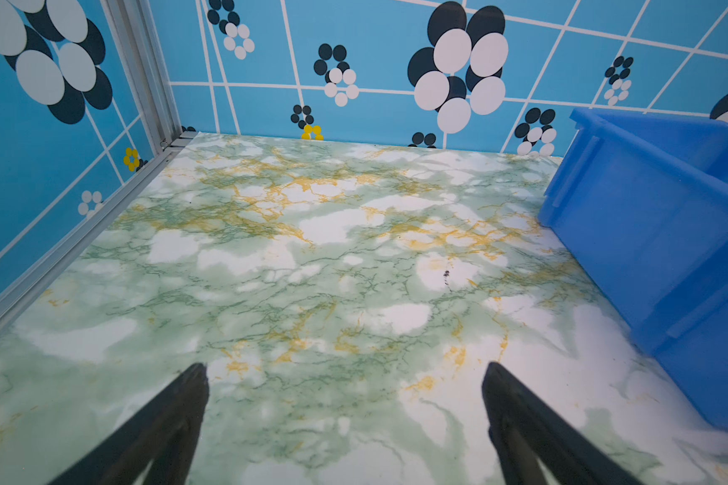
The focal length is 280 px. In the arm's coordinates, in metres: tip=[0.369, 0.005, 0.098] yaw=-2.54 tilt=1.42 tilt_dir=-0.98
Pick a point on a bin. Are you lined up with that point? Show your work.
Bin: at (641, 226)
Spot straight below the gripper: (329, 470)
Offset right in the image ≈ 0.232 m
Offset up in the image ≈ 0.120 m
Image right, in the arm's axes = (cos(yaw), sin(yaw)) = (cos(-2.54), sin(-2.54)) = (-0.824, -0.566)
Image up, in the arm's axes = (-sin(yaw), cos(yaw)) = (0.566, -0.824)
Move = offset right × image right + offset up × image up = 0.232 × (-0.824, -0.566) + 0.120 × (0.566, -0.824) = (-0.123, -0.230) m
Target = tip + move = (0.369, 0.005) + (-0.123, -0.230) = (0.246, -0.225) m
Distance to move = √((-0.123)² + (-0.230)²) = 0.261 m
Lined up (within 0.02 m)? 0.261 ≥ 0.02, so no
